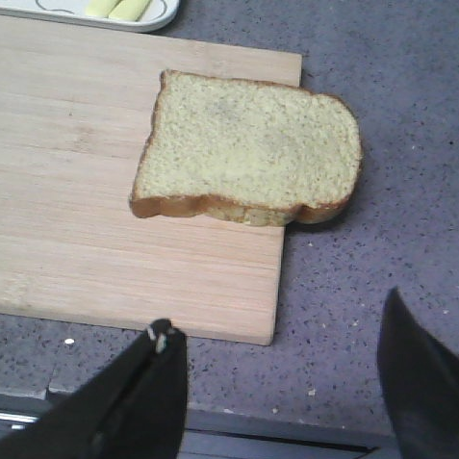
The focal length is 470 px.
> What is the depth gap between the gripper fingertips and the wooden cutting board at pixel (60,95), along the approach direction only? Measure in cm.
about 25.4 cm
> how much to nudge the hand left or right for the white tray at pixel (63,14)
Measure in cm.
17.5 cm left
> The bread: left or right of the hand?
left
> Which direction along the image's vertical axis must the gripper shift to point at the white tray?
up
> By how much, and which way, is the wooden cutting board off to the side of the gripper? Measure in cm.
15.6 cm left
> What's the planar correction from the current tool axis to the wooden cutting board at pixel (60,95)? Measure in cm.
15.6 cm left, 3.4 cm up
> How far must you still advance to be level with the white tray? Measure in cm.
about 32.7 cm
